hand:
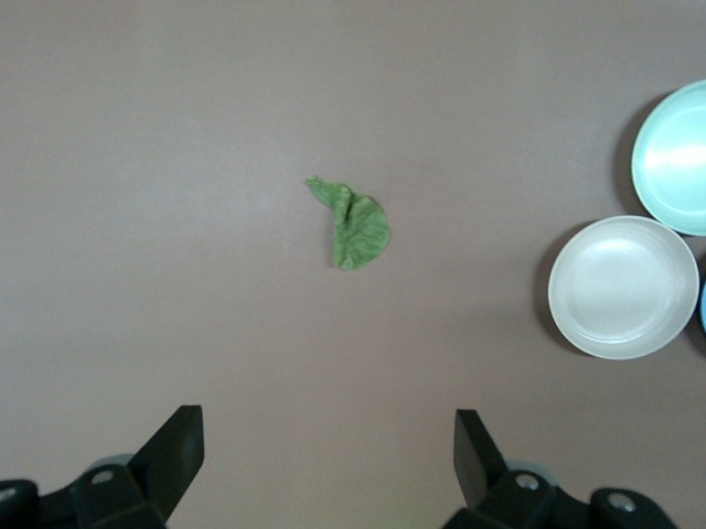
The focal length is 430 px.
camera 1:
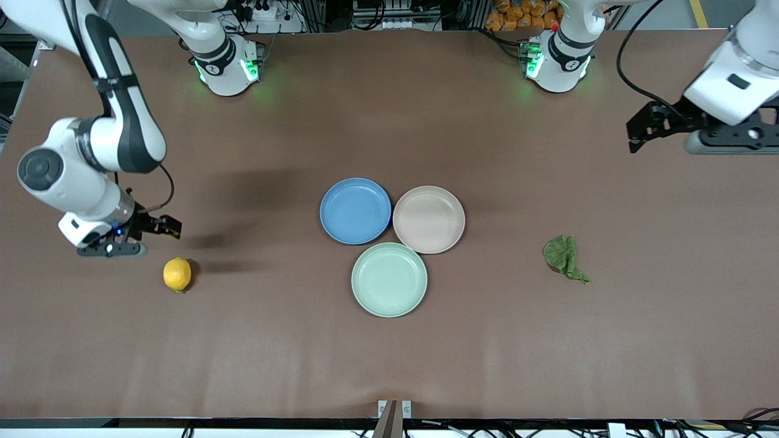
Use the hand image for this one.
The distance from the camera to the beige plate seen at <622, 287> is 59.0 cm.
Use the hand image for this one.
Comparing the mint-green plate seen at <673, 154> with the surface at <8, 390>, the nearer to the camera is the mint-green plate seen at <673, 154>.
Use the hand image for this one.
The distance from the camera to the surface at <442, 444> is 64.4 cm.
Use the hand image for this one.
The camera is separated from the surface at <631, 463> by 63.0 cm.
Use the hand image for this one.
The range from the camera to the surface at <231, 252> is 62.5 cm.
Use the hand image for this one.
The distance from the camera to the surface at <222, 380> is 65.1 cm.
